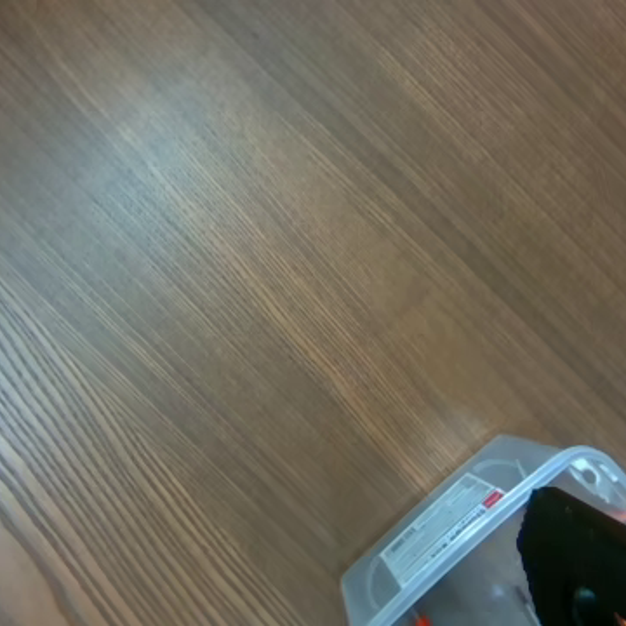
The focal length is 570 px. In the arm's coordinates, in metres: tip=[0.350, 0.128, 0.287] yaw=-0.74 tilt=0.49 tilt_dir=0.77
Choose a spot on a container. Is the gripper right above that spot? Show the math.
Container: pixel (439, 572)
Where the gripper would land: (245, 375)
Offset right in the picture ≈ 0.105 m
Offset up in the picture ≈ -0.097 m
Picture right, in the arm's axes = (cos(yaw), sin(yaw)) = (cos(-0.74), sin(-0.74)) = (0.738, -0.674)
Picture up, in the arm's axes = (-sin(yaw), cos(yaw)) = (0.674, 0.738)
Move = offset right · picture right + offset up · picture up = 0.105 · (0.738, -0.674) + (-0.097) · (0.674, 0.738) = (0.012, -0.142) m
Goal = tip + move = (0.350, 0.128) + (0.012, -0.142) = (0.362, -0.014) m
Distance to move = √(0.012² + (-0.142)²) = 0.143 m
Lined up (within 0.02 m)? 0.143 ≥ 0.02, so no
